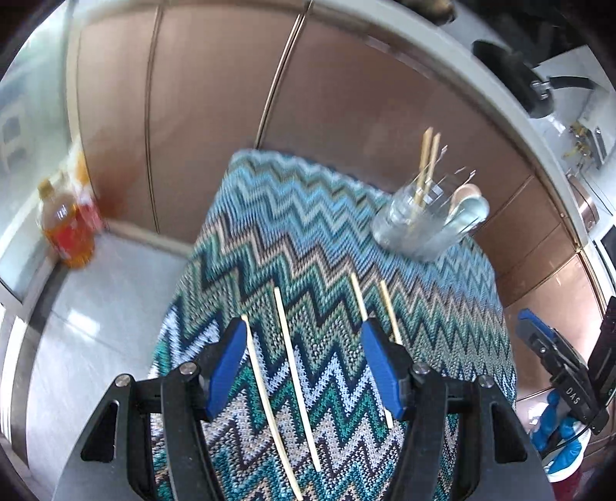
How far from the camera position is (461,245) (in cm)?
44.2

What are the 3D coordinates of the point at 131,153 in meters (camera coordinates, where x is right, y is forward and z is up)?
(-0.413, 0.410, 0.252)

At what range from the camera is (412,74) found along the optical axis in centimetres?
25.8

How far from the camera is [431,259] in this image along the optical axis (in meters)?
0.366

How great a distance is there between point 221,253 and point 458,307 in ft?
1.240

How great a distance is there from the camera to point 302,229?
0.314m

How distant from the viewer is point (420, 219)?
294 mm

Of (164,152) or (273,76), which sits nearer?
(273,76)

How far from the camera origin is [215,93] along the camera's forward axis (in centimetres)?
31.8

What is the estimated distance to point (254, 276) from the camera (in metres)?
0.251

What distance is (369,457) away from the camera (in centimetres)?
17.2

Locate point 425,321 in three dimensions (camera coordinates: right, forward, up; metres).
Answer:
(0.171, 0.297, -0.088)

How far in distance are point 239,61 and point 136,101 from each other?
0.240 m

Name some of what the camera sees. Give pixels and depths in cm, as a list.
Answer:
- copper cabinets (216, 116): 35.4 cm
- zigzag-clothed bench (293, 216): 32.4 cm

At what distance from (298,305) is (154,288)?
60.8 cm

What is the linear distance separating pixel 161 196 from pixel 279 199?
38.9 centimetres

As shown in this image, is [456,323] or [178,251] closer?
[456,323]
